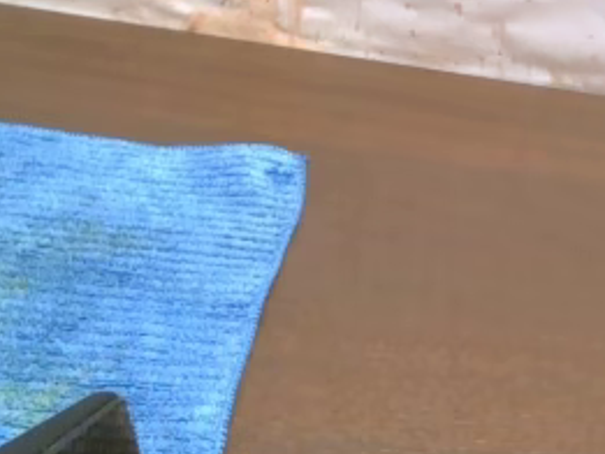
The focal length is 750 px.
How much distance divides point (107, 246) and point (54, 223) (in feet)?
0.106

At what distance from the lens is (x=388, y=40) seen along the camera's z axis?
60.4 cm

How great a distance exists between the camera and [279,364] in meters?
0.336

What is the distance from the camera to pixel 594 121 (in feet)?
1.804

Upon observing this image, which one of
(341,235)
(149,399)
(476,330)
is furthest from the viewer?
(341,235)

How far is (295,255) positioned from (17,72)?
261 millimetres

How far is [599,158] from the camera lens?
50.2 cm

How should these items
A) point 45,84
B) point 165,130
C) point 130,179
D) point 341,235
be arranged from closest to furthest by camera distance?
1. point 341,235
2. point 130,179
3. point 165,130
4. point 45,84

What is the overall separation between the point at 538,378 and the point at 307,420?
0.347 ft

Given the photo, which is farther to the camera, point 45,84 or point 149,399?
point 45,84

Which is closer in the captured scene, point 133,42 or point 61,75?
point 61,75

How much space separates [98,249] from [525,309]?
0.211m

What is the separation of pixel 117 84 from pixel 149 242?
0.180m

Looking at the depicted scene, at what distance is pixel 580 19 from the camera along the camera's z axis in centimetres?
56.4

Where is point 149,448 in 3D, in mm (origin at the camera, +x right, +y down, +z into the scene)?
(-53, 80, 299)

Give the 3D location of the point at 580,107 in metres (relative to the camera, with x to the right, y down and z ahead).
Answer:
(0.221, -0.094, 0.568)

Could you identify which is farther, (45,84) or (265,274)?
(45,84)

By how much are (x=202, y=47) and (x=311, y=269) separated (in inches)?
10.90

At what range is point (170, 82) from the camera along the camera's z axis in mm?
545

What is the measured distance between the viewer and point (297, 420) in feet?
1.028

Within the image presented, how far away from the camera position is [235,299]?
36.5 cm

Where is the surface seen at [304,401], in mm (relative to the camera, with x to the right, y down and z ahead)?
(3, 71, 321)

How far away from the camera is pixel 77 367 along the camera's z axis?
33.0 centimetres
